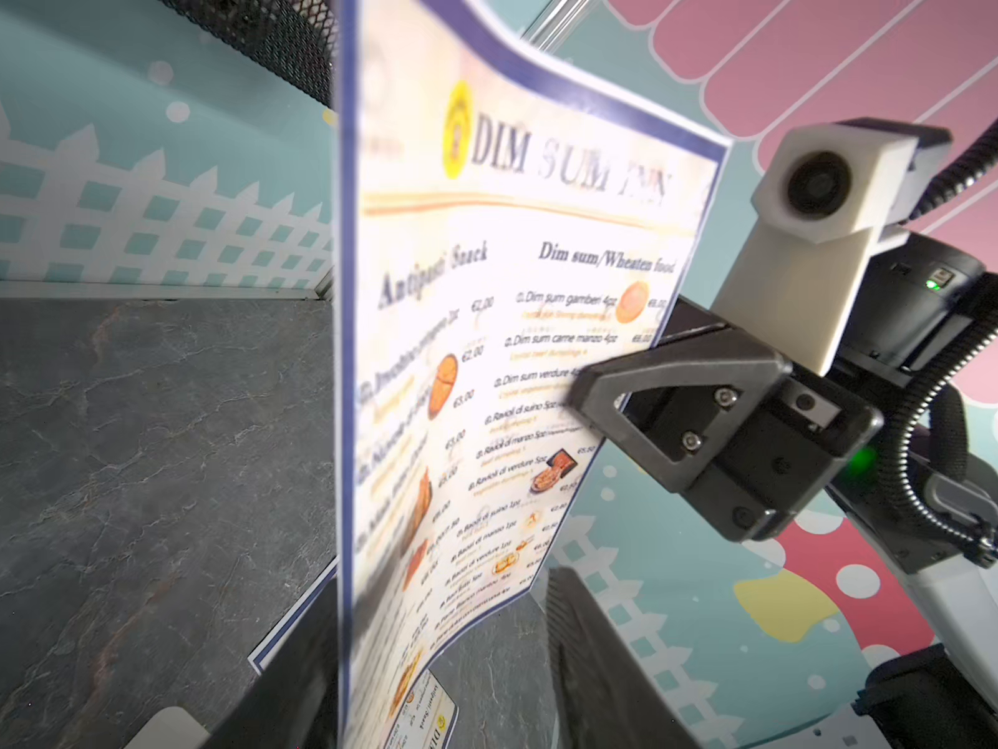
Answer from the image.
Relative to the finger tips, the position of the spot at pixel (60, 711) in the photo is lower.
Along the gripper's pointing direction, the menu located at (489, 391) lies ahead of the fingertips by 4.5 centimeters.
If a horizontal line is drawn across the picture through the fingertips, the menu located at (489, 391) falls above it.
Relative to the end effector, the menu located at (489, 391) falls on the right.
